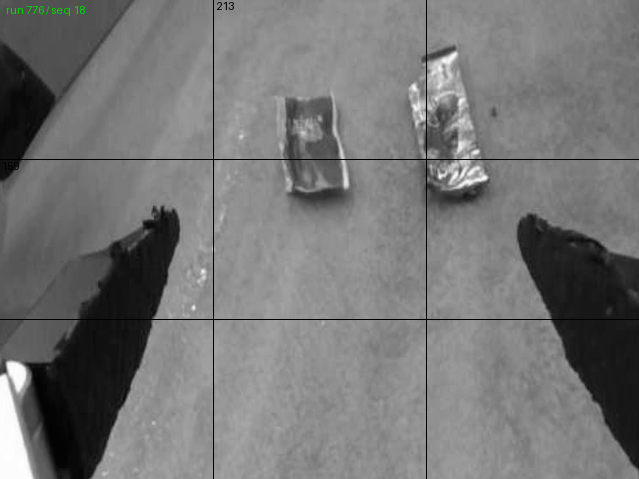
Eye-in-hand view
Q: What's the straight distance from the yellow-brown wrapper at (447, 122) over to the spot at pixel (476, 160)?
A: 2.7 in
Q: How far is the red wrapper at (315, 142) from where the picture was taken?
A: 22.5 in
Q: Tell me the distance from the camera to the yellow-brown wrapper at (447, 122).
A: 21.8 in
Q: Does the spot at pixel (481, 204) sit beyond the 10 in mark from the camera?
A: yep
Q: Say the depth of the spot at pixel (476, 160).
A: 19.9 in
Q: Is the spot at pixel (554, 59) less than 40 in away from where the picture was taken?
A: yep
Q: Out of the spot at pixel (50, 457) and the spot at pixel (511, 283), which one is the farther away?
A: the spot at pixel (511, 283)
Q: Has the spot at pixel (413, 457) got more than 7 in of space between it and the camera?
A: yep
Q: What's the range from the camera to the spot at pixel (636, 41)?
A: 21.4 in
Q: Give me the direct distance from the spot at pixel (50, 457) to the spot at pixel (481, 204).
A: 19.1 in
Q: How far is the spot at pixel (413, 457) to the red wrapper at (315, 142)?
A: 12.7 in
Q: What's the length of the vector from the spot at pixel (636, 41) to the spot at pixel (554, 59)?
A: 3.8 in
